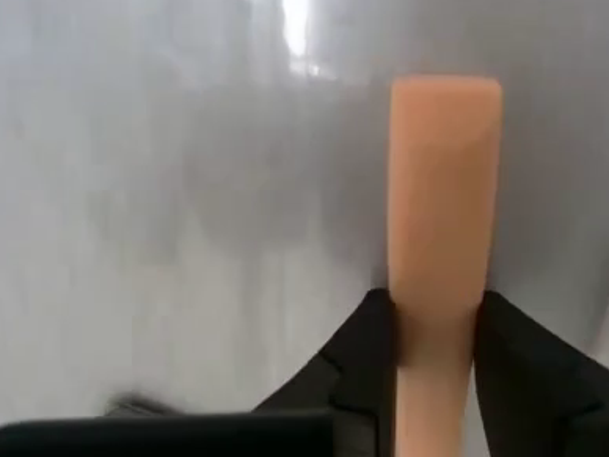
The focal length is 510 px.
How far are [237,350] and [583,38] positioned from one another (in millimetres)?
100

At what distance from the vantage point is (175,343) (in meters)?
0.13

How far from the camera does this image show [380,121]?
9.9 cm

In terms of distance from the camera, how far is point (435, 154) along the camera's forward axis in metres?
0.09

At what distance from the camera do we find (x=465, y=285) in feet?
0.31

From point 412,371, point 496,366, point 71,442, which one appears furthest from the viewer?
point 412,371

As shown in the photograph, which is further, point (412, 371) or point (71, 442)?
point (412, 371)

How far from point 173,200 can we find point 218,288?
0.02 meters

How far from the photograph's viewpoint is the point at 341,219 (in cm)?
10.8

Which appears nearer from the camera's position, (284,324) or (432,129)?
(432,129)

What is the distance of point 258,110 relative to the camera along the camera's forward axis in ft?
0.34

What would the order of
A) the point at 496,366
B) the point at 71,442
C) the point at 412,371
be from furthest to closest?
1. the point at 412,371
2. the point at 496,366
3. the point at 71,442

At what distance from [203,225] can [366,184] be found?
37 mm

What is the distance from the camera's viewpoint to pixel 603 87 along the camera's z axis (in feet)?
0.29

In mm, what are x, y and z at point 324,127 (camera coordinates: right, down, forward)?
(4, -20, 102)

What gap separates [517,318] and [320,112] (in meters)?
0.05

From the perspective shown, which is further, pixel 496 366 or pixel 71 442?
pixel 496 366

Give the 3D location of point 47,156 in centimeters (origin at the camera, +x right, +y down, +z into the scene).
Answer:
(-5.4, -1.5, 11.8)

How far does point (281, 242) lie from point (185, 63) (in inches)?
1.60

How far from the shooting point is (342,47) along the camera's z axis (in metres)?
0.10

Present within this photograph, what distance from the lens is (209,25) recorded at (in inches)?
3.95

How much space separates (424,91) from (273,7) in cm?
3.3

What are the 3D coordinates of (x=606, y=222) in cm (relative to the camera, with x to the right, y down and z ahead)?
(6.2, -0.1, 9.5)
